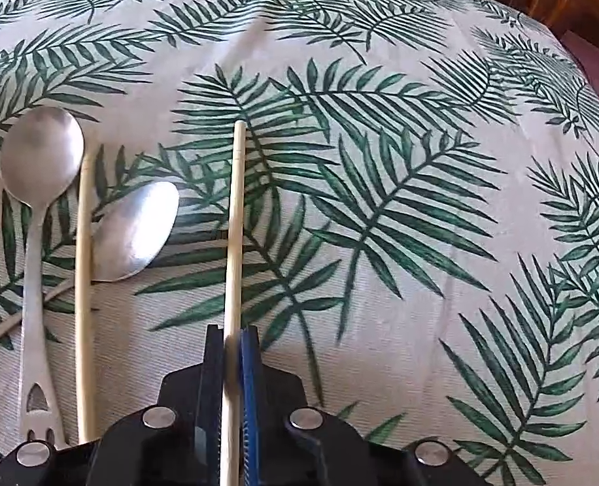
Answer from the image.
For the leaf-print tablecloth located at (429, 204) and the pale wooden chopstick located at (234, 217), how much farther from the camera is the first? Answer in a sentence.
From the camera, the leaf-print tablecloth located at (429, 204) is more distant than the pale wooden chopstick located at (234, 217) by 2.8 cm.
Find the depth of the spot at pixel (173, 398). Answer in a sentence.
From the lens, the spot at pixel (173, 398) is about 8.5 cm away.
Depth estimate for the spot at pixel (294, 387), please. Answer in a sentence.
From where the picture was taken, the spot at pixel (294, 387) is about 9.5 cm away.
